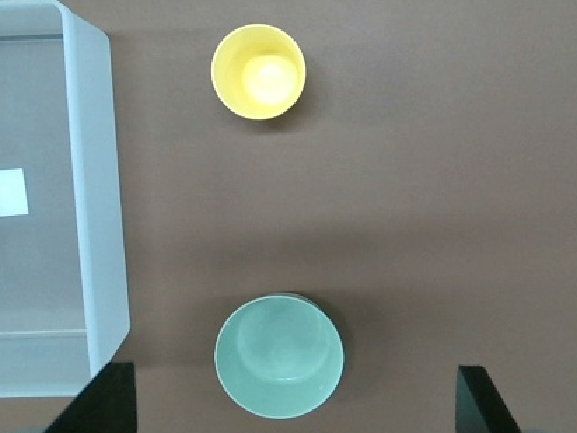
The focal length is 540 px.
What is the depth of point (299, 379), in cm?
54.7
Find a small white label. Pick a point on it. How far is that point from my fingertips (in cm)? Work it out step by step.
Where the fingertips would meet: at (299, 374), depth ≈ 16.4 cm
Small white label: at (9, 192), depth ≈ 52.8 cm
Forward = object depth - fingertip depth = 52.8 - 16.4 = 36.4 cm
Right of the fingertips ≈ -30.7 cm
Down from the fingertips ≈ -3.9 cm
Distance = √(forward² + right² + down²) = √(36.4² + (-30.7)² + (-3.9)²) = 47.8 cm
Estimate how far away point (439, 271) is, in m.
0.539
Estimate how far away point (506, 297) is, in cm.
54.2
